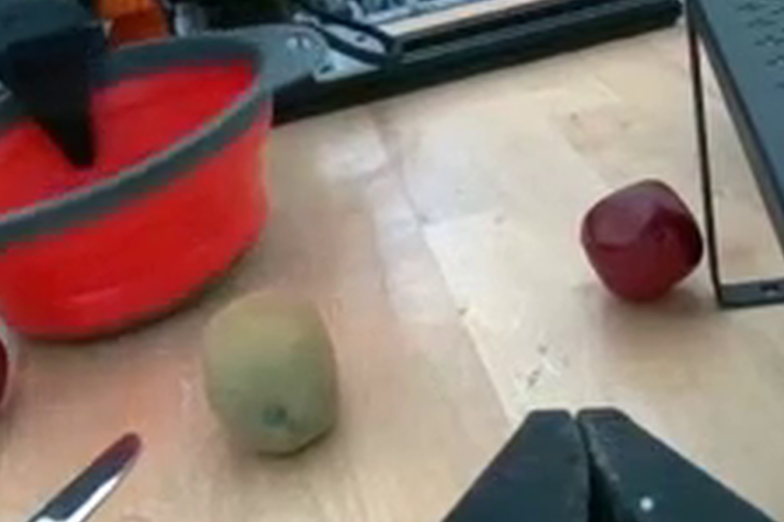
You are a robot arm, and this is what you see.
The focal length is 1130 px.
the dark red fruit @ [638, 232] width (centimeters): 4.3
